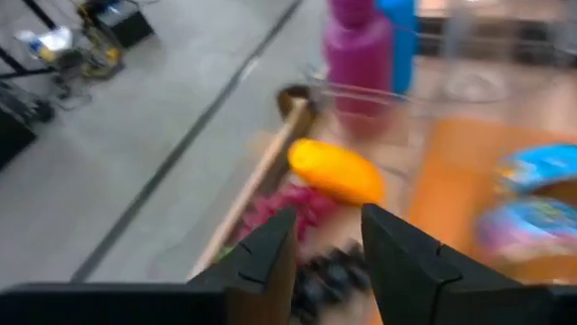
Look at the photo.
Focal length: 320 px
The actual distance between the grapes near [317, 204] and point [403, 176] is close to 0.1 m.
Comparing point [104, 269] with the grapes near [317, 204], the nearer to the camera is the grapes near [317, 204].
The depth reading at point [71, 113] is 2.3 m.
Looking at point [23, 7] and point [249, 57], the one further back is point [23, 7].
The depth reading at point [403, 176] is 0.4 m.
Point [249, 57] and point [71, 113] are 1.3 m apart.
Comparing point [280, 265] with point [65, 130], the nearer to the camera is point [280, 265].
